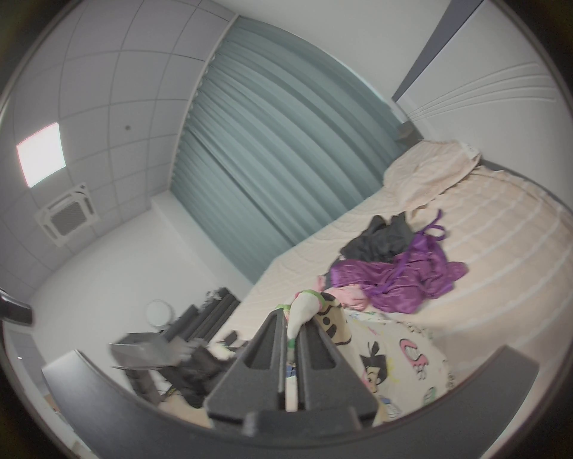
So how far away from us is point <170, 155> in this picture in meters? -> 2.18 m.
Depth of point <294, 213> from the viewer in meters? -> 1.84 m.
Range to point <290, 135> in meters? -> 1.42 m.
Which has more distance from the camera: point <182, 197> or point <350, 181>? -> Point <182, 197>.
